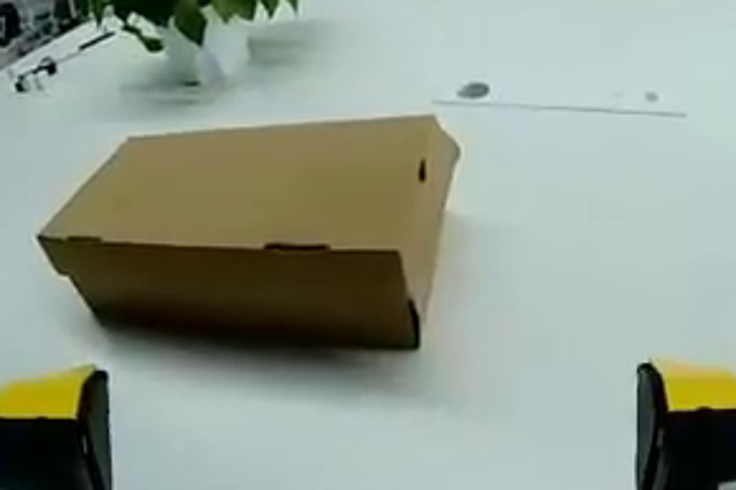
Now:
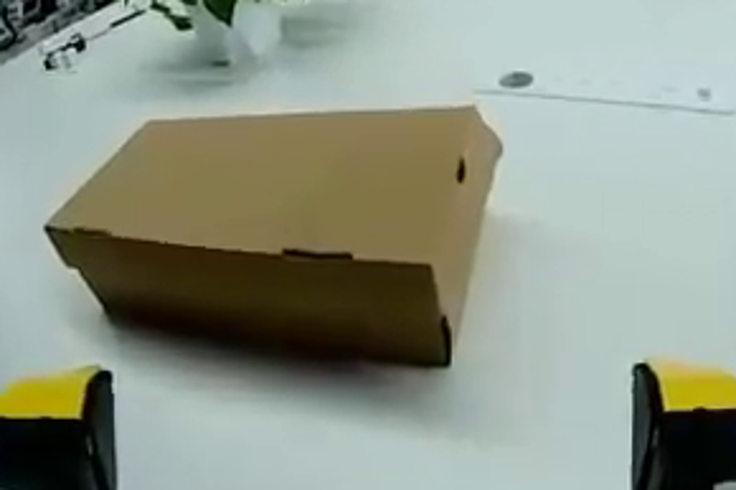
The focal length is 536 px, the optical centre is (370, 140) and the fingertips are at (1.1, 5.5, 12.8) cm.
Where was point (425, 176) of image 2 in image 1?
[389, 177]
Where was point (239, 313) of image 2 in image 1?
[225, 308]
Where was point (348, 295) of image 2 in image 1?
[326, 286]
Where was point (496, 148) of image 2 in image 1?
[454, 152]
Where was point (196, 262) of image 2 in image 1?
[183, 262]
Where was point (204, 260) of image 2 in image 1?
[191, 259]
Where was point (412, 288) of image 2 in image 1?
[383, 274]
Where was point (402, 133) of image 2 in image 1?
[367, 140]
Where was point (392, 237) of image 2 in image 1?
[362, 233]
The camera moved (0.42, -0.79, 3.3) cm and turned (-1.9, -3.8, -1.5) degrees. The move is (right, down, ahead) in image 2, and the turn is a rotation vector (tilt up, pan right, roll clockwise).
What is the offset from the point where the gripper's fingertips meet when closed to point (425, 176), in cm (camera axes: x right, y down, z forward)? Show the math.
In image 1: (389, 177)
Lens distortion: small
Corrected for the turn = (389, 177) rotated by (1.9, 3.8, 1.5) degrees = (424, 160)
Disparity in y = 160 - 176 = -16 px
Pixels from centre = 160 - 140 = 20 px
Depth = (focal length * move down - pixels from centre * move ahead) / disparity = (536 * (-0.79) - 20 * 3.3) / (-16) = (-423.44 - 66) / (-16) = -489.44 / (-16) = 30.6 cm
Right of the camera = (x - centre x) * depth / focal length = (425 - 370) * 30.6 / 536 = 3.1 cm
Down from the camera = (y - centre y) * depth / focal length = (176 - 140) * 30.6 / 536 = 2.1 cm
From the fingertips = (right, down, depth) - fingertips = (3.1, 2.1, 30.6) - (1.1, 5.5, 12.8) = (2.0, -3.4, 17.8) cm
Between the fingers? no
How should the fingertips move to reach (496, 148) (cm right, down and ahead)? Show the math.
In image 1: (454, 152)
Lens distortion: small
Corrected for the turn = (454, 152) rotated by (1.9, 3.8, 1.5) degrees = (491, 137)
Disparity in y = 137 - 148 = -11 px
Pixels from centre = 137 - 140 = -3 px
Depth = (focal length * move down - pixels from centre * move ahead) / disparity = (536 * (-0.79) - (-3) * 3.3) / (-11) = (-423.44 - (-9.9)) / (-11) = -413.54 / (-11) = 37.6 cm
Right of the camera ~ 9.0 cm
Down from the camera ~ 0.6 cm
From the fingertips = (right, down, depth) - fingertips = (9.0, 0.6, 37.6) - (1.1, 5.5, 12.8) = (7.9, -4.9, 24.8) cm
Between the fingers? no
